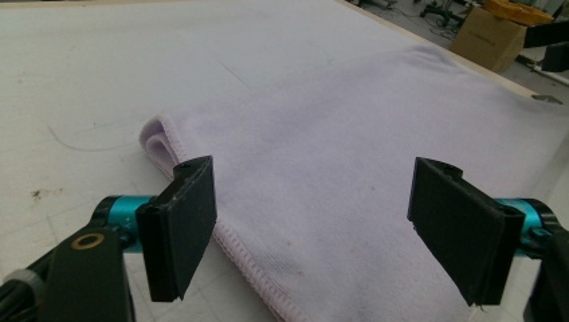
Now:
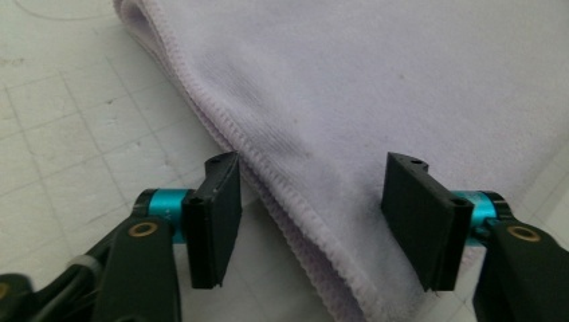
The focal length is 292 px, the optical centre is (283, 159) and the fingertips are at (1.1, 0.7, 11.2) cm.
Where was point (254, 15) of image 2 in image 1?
[254, 146]
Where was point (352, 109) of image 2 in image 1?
[337, 220]
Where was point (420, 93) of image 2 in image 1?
[389, 201]
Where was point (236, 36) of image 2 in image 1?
[241, 167]
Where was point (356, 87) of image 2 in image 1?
[338, 201]
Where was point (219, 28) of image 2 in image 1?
[227, 158]
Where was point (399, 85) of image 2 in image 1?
[371, 196]
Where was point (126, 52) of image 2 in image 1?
[148, 177]
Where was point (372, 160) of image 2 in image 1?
[358, 262]
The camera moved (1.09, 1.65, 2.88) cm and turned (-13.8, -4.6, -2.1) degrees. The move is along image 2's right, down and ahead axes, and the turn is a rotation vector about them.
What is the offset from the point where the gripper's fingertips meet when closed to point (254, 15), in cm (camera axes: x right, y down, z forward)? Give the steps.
Same point in image 1: (254, 146)
Lens distortion: small
Without the rotation = (254, 146) rotated by (13.8, 4.6, 2.1) degrees = (279, 73)
Disparity in y = 73 - 15 = 58 px
Pixels from centre = 73 - 159 = -86 px
Depth = (focal length * move down - pixels from centre * move ahead) / disparity = (292 * 1.65 - (-86) * 2.88) / 58 = (481.8 - (-247.68)) / 58 = 729.48 / 58 = 12.6 cm
Right of the camera = (x - centre x) * depth / focal length = (254 - 283) * 12.6 / 292 = -1.3 cm
Down from the camera = (y - centre y) * depth / focal length = (15 - 159) * 12.6 / 292 = -6.2 cm
From the fingertips = (right, down, depth) - fingertips = (-1.3, -6.2, 12.6) - (1.1, 0.7, 11.2) = (-2.4, -6.9, 1.4) cm
Between the fingers? no
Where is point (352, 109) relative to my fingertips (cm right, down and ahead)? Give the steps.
Same point in image 1: (337, 220)
Lens distortion: small
Without the rotation = (337, 220) rotated by (13.8, 4.6, 2.1) degrees = (359, 152)
Disparity in y = 152 - 109 = 43 px
Pixels from centre = 152 - 159 = -7 px
Depth = (focal length * move down - pixels from centre * move ahead) / disparity = (292 * 1.65 - (-7) * 2.88) / 43 = (481.8 - (-20.16)) / 43 = 501.96 / 43 = 11.7 cm
Right of the camera = (x - centre x) * depth / focal length = (352 - 283) * 11.7 / 292 = 2.8 cm
Down from the camera = (y - centre y) * depth / focal length = (109 - 159) * 11.7 / 292 = -2.0 cm
From the fingertips = (right, down, depth) - fingertips = (2.8, -2.0, 11.7) - (1.1, 0.7, 11.2) = (1.7, -2.7, 0.5) cm
Between the fingers? no
